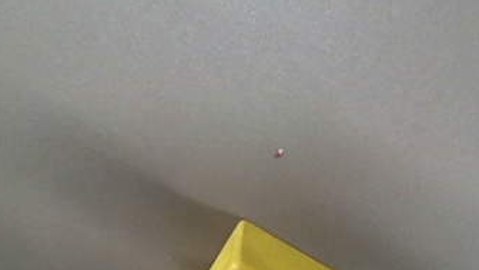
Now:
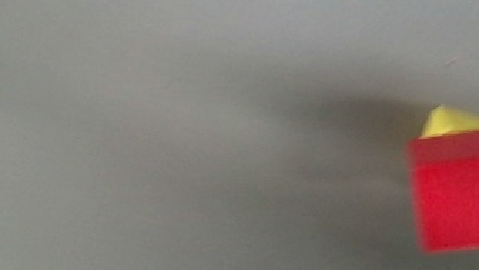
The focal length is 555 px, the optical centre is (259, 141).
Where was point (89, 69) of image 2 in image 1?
out of view
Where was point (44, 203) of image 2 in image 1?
out of view
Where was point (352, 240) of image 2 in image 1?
out of view
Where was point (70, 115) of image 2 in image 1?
out of view
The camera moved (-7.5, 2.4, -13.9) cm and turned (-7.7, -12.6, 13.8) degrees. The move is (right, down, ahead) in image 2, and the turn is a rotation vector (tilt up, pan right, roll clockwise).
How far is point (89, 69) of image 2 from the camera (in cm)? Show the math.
In image 1: out of view, so can't triangulate
Estimated depth ≈ 39.4 cm
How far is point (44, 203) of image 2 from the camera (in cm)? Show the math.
In image 1: out of view, so can't triangulate
Estimated depth ≈ 43.4 cm
